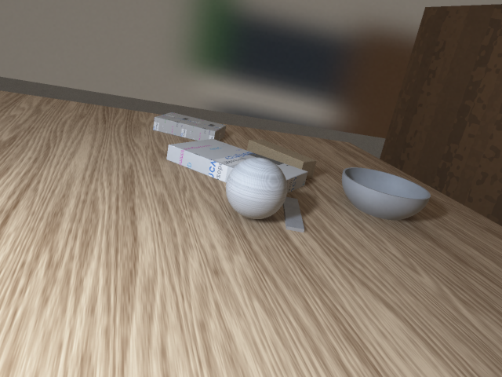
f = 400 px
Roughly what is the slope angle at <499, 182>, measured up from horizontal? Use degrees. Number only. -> 90
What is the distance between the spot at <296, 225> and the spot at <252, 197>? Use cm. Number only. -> 7
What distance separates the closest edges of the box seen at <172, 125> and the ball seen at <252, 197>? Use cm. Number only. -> 28
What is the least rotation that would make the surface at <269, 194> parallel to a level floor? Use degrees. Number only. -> 79
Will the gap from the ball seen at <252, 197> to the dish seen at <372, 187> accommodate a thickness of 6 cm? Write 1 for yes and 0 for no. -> 1
